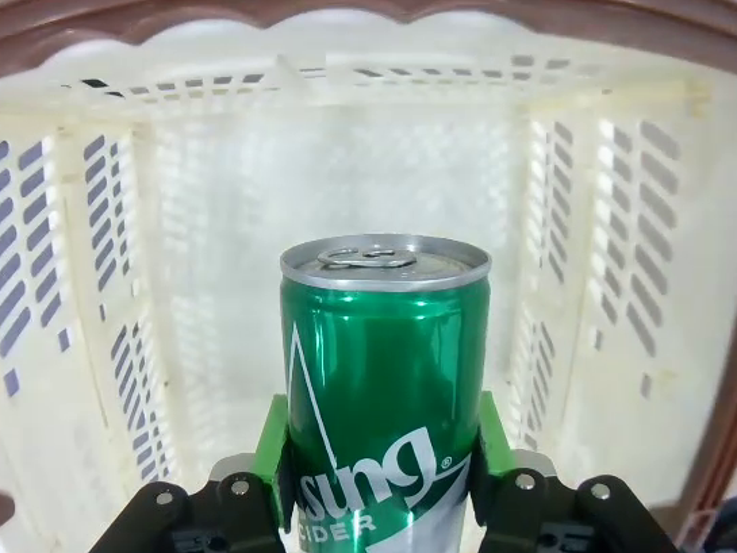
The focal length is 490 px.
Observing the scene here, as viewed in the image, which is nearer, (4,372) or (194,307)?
(4,372)

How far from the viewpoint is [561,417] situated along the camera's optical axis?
224 mm

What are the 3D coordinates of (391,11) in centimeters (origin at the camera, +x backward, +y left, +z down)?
(-8.0, -0.5, -4.8)

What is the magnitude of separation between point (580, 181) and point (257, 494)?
0.184 meters

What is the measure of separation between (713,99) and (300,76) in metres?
0.147

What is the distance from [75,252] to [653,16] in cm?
23.5

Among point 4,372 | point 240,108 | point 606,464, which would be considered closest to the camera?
point 4,372

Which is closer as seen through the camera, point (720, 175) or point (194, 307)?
point (720, 175)

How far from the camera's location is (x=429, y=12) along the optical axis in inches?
3.15

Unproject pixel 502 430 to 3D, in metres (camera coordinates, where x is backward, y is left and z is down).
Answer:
(-0.123, -0.036, 0.041)

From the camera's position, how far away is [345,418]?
107 millimetres

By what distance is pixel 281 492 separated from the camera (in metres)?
0.110

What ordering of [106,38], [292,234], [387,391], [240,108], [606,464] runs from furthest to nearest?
[292,234], [240,108], [606,464], [387,391], [106,38]

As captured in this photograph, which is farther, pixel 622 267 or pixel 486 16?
pixel 622 267

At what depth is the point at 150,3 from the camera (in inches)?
2.96

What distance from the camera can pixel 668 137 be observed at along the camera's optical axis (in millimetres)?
131

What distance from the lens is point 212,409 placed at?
0.322m

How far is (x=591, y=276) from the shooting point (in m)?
0.197

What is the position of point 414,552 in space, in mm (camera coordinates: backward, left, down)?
(-115, -13, 72)

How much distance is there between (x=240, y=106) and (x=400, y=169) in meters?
0.099

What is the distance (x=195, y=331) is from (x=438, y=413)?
0.236m

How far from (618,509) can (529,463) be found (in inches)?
1.15

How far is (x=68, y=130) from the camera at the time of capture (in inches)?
7.42
